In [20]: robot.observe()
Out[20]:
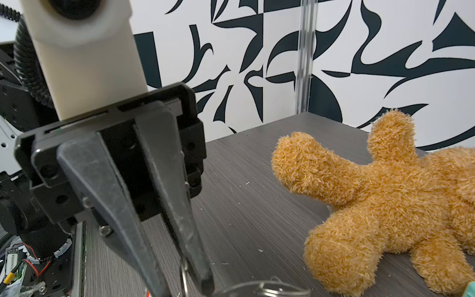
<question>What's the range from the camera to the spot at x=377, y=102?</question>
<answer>The spot at x=377, y=102 has a depth from the camera of 29.0 inches.</answer>
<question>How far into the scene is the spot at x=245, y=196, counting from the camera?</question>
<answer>The spot at x=245, y=196 is at a depth of 19.4 inches.</answer>
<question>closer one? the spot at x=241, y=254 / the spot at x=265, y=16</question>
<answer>Of the two, the spot at x=241, y=254 and the spot at x=265, y=16, the one nearest the camera is the spot at x=241, y=254.</answer>
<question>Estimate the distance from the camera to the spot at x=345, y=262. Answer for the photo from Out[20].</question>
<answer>Looking through the camera, the spot at x=345, y=262 is about 10.4 inches away.</answer>
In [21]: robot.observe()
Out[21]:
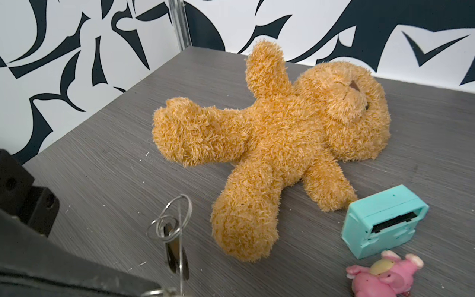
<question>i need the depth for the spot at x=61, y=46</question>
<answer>The photo places the spot at x=61, y=46 at a depth of 21.5 inches.</answer>
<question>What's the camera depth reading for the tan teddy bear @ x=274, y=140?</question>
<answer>The range from the camera to the tan teddy bear @ x=274, y=140 is 12.8 inches.</answer>
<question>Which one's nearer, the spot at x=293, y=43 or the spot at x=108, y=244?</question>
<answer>Of the spot at x=293, y=43 and the spot at x=108, y=244, the one in front from the camera's view is the spot at x=108, y=244.</answer>
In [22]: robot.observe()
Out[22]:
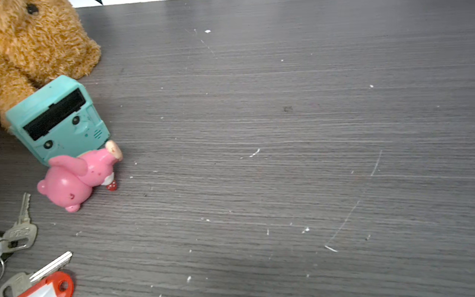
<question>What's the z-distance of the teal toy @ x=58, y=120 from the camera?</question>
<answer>Seen from the camera, the teal toy @ x=58, y=120 lies at a depth of 7.3 inches.</answer>
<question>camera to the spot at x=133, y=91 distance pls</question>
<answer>The z-distance from the camera to the spot at x=133, y=91 is 11.1 inches.</answer>
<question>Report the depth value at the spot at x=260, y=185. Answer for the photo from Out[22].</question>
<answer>The spot at x=260, y=185 is at a depth of 8.1 inches.</answer>
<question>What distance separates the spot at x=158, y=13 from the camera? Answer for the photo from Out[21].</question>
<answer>The camera is separated from the spot at x=158, y=13 by 29.0 inches.</answer>
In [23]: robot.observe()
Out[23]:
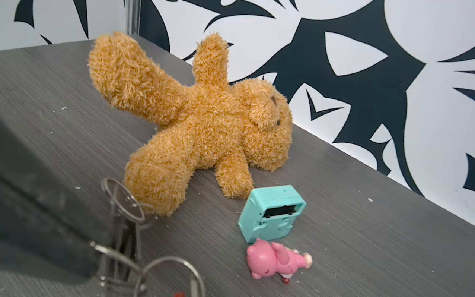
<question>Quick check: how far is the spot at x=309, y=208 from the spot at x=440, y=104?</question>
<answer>The direct distance between the spot at x=309, y=208 and the spot at x=440, y=104 works out to 12.2 inches.</answer>
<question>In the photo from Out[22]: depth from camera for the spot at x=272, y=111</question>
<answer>As far as I can tell, the spot at x=272, y=111 is 10.3 inches from the camera.</answer>
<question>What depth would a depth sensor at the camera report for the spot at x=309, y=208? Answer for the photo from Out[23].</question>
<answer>The spot at x=309, y=208 lies at roughly 15.5 inches from the camera.</answer>
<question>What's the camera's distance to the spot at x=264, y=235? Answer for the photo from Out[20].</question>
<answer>The distance from the camera to the spot at x=264, y=235 is 15.8 inches.</answer>
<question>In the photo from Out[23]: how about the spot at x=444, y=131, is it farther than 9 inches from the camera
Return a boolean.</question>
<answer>True</answer>
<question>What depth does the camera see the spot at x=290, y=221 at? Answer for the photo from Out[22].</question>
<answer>The distance from the camera to the spot at x=290, y=221 comes out to 7.4 inches.</answer>
